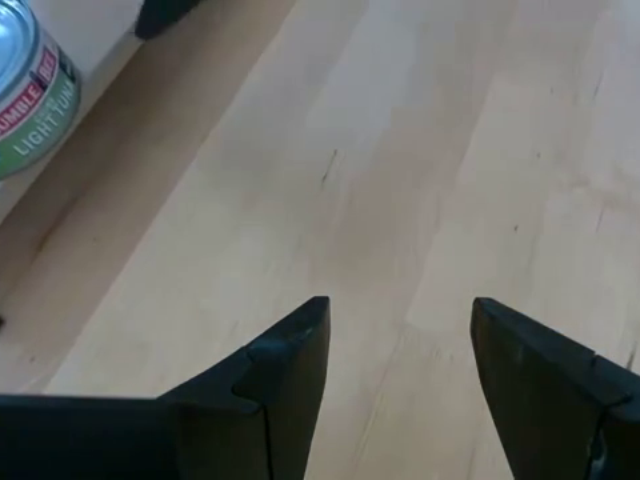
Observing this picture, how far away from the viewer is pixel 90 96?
219 millimetres

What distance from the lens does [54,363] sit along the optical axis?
209 mm

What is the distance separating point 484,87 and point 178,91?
0.605ft

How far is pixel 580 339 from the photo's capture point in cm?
18.7

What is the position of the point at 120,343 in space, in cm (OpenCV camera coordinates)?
(-9.4, 4.9, 21.0)

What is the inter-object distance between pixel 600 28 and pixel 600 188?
0.118 m

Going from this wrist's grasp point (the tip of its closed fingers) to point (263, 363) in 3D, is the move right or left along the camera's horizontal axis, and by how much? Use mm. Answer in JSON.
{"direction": "left", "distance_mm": 27}

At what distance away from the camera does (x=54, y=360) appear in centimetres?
21.0

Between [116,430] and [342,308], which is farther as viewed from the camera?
[342,308]

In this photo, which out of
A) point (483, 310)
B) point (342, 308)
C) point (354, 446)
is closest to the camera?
point (483, 310)

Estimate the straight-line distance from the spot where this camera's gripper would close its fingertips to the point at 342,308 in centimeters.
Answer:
9.8

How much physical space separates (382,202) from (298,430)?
0.527 ft

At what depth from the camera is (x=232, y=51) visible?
0.279 meters

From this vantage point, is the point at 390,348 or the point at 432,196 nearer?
the point at 390,348

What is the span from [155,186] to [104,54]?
0.228ft

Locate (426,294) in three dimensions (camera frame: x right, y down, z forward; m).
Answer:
(0.051, 0.026, 0.203)

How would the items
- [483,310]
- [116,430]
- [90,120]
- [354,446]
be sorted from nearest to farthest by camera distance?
[116,430], [483,310], [354,446], [90,120]

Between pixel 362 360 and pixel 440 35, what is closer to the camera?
pixel 362 360

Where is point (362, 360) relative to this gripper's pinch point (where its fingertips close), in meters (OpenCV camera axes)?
(0.001, 0.035, 0.086)

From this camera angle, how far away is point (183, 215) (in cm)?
23.4

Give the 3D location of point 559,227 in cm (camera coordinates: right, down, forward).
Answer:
(12.1, -0.6, 20.9)

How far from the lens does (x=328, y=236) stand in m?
0.220

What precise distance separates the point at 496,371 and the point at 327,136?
0.186 metres

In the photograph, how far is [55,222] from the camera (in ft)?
0.790

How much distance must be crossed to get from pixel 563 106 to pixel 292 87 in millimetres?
158

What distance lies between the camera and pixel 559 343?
7.7 cm

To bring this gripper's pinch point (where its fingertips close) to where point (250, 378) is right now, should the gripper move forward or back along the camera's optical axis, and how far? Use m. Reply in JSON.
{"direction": "back", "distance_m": 0.043}
